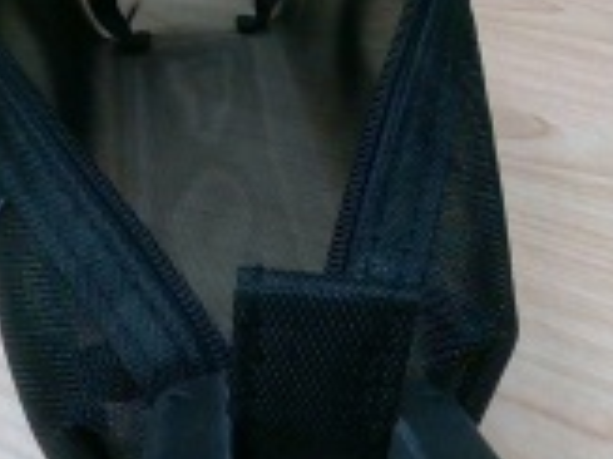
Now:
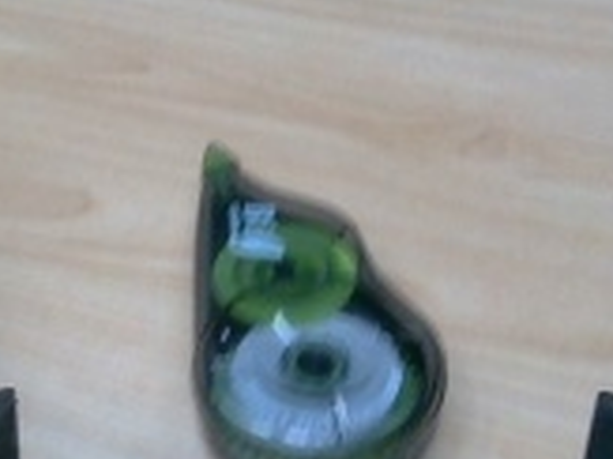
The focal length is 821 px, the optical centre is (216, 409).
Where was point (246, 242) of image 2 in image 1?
out of view
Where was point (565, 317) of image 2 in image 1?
out of view
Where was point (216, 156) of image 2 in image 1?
out of view
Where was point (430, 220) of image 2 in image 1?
out of view
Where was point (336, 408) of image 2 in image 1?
out of view
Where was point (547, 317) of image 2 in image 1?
out of view
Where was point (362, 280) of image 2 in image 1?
out of view
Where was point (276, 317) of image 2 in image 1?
out of view
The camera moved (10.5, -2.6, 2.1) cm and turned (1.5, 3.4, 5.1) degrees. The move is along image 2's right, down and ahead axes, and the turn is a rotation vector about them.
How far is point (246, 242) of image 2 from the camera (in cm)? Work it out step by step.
Match in image 1: out of view, so can't triangulate
Depth by eye ≈ 18.0 cm
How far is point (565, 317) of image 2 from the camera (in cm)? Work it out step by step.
Match in image 1: out of view, so can't triangulate
Depth by eye ≈ 17.9 cm
